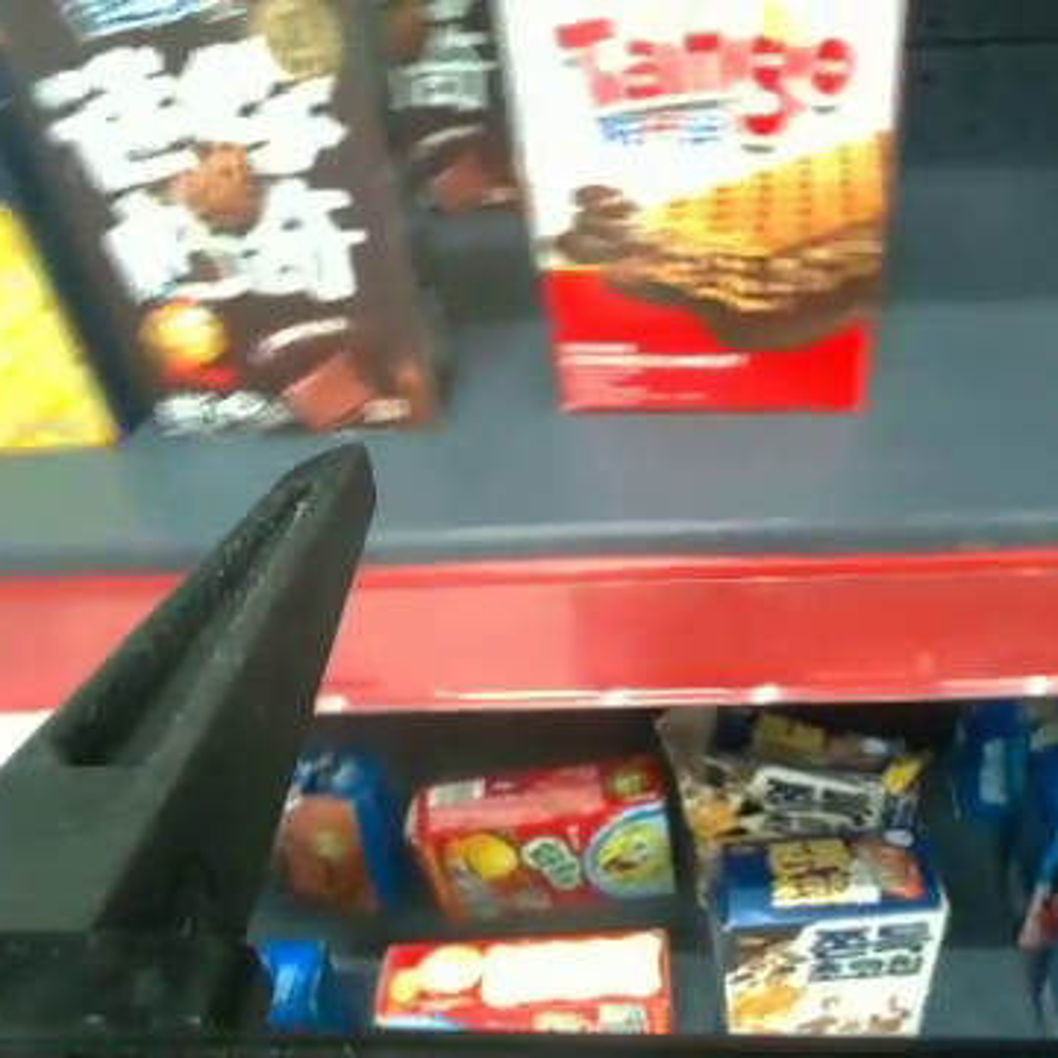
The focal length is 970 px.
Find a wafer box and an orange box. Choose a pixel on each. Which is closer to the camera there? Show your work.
Wafer box: at (706, 107), depth ~ 24.9 cm
Orange box: at (556, 983), depth ~ 49.4 cm
Depths: 24.9 < 49.4
Closer: wafer box
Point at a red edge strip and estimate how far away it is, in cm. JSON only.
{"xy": [548, 633], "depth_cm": 27.0}
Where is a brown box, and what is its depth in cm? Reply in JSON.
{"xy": [204, 101], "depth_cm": 24.4}
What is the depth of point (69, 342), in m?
0.293
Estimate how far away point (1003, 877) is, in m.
0.622
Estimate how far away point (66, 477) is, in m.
0.305
